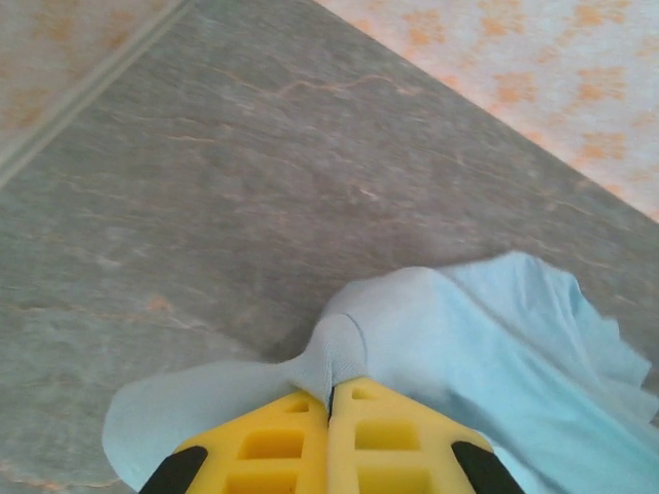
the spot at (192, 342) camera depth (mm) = 352
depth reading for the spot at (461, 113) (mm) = 534
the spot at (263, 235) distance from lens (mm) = 402
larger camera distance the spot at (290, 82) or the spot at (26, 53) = spot at (290, 82)
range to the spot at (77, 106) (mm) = 395
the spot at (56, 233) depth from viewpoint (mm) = 350
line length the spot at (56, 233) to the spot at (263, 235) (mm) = 181
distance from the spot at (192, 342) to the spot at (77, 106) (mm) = 259
